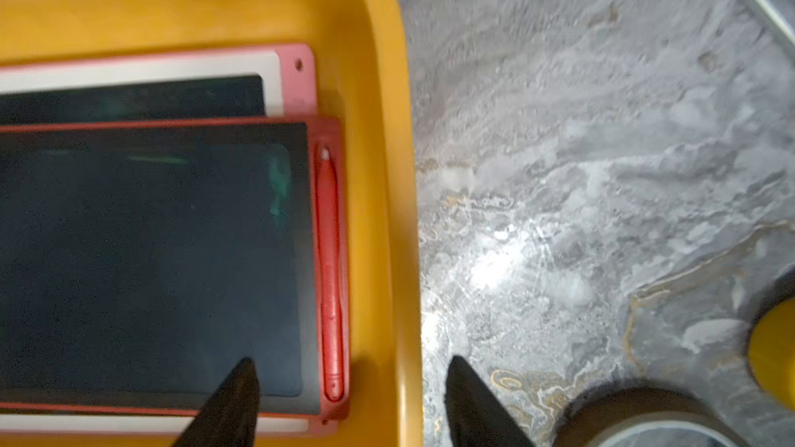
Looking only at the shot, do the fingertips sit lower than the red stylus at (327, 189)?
Yes.

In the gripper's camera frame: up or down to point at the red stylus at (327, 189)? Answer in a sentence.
Camera frame says up.

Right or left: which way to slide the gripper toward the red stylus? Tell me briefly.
Left, judging by the image.

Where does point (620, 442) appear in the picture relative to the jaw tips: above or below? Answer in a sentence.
Point (620, 442) appears below the jaw tips in the picture.

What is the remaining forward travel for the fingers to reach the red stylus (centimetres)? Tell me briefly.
7.8cm ahead.

